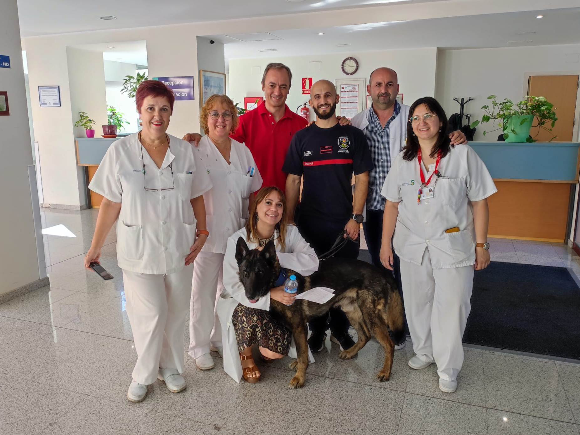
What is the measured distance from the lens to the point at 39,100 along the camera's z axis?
7069 millimetres

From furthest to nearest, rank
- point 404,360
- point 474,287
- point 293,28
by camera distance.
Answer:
point 293,28 → point 474,287 → point 404,360

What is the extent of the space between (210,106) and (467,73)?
7.55m

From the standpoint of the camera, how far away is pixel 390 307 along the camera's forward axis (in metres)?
2.42

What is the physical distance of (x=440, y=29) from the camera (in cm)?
644

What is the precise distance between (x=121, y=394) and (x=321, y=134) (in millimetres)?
1706

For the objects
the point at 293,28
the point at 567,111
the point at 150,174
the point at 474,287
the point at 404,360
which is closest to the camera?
the point at 150,174

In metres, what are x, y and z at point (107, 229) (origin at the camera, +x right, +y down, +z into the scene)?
(-0.86, 0.06, 2.12)

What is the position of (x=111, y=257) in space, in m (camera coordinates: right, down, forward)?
(-1.85, 0.42, 4.68)

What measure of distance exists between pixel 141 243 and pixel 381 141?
1.54 m

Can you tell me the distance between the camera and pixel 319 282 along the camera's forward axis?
2330 mm

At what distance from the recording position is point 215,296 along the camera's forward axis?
2536 millimetres

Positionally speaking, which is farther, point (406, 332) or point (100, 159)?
point (100, 159)

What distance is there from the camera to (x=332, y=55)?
8.97 metres

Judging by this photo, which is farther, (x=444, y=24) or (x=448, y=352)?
(x=444, y=24)

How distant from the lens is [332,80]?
912 centimetres

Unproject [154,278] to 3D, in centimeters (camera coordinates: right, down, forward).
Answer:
(-63, 29, 212)

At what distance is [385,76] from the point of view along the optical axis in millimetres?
2746

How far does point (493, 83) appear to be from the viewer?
8.50 meters

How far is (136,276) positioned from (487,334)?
2.22m

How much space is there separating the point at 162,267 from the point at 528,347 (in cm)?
222

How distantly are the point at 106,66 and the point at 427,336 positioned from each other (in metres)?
11.0
